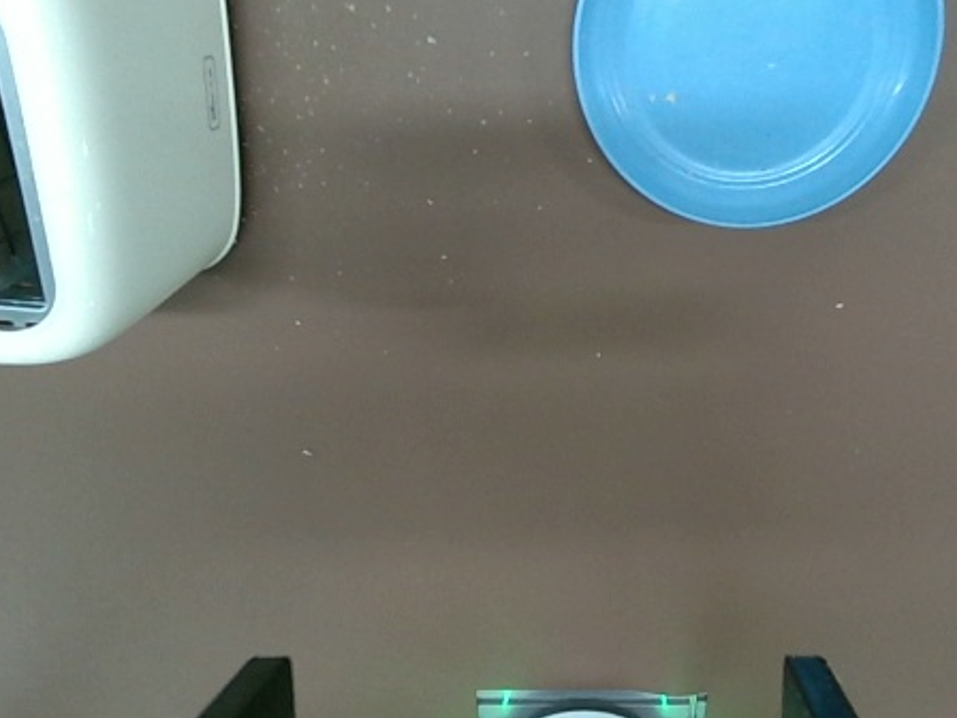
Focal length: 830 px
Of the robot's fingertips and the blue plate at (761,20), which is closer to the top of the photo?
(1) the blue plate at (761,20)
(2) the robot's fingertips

(1)

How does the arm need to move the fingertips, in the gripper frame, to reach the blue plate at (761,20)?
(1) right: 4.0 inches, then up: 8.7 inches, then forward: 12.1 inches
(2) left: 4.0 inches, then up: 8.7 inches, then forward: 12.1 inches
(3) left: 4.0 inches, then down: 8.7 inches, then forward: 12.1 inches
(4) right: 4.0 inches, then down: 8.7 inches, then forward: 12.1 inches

(1)

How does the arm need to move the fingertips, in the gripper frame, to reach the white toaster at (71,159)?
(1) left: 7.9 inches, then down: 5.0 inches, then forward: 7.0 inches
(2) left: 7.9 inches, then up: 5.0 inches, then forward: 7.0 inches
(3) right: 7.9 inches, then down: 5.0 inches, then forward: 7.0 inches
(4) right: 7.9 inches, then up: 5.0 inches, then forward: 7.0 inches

(2)

